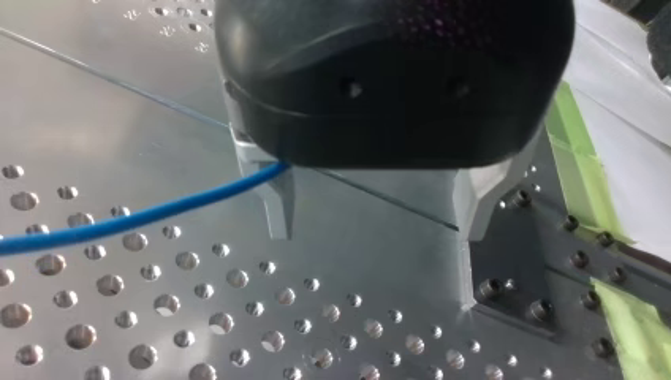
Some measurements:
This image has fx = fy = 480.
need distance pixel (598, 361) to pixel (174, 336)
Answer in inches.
8 in.
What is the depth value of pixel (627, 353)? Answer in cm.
26 cm.
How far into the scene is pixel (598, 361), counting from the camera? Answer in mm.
246 mm.
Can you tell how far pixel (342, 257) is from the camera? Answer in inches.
9 in.
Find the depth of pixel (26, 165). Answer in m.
0.18 m.
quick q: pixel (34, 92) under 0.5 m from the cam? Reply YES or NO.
YES.
